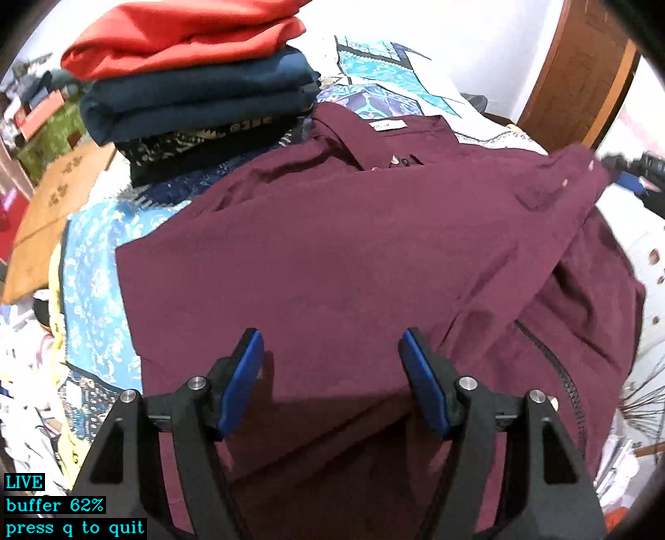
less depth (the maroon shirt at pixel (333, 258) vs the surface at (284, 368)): the surface at (284, 368)
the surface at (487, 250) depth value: 16.0 centimeters
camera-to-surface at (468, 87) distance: 132.7 centimeters
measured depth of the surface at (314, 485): 10.3 centimeters
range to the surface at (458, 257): 15.8 centimeters
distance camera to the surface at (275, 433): 11.3 centimeters
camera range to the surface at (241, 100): 18.8 centimeters
